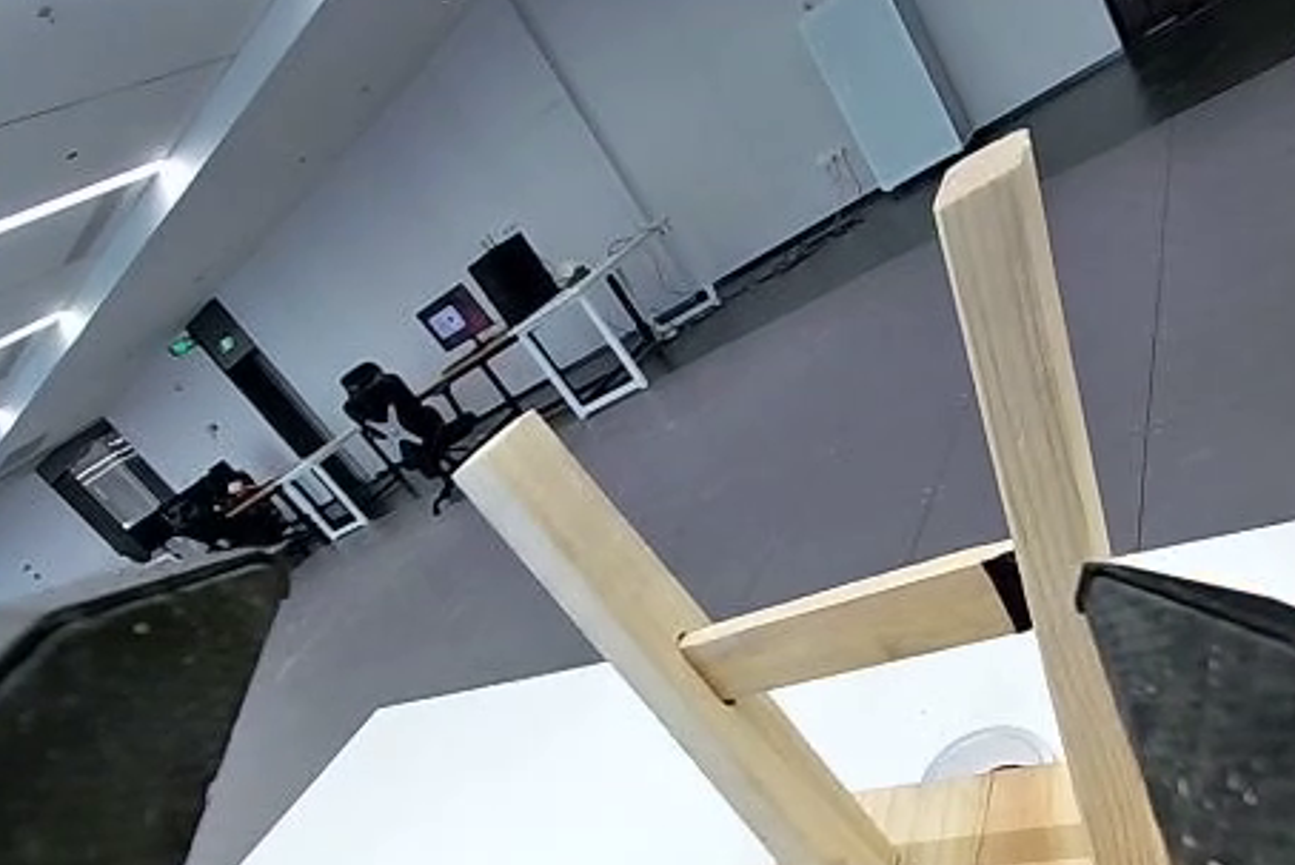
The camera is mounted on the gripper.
Whats the length of the wooden bar located at [942, 603]
[cm] Number only.
9

Tell me if the wooden bar located at [942, 603] is wider than 1 centimetre. Reply YES or NO.
YES

How far does the camera sit from the wooden bar located at [942, 603]? [cm] Number only.
23

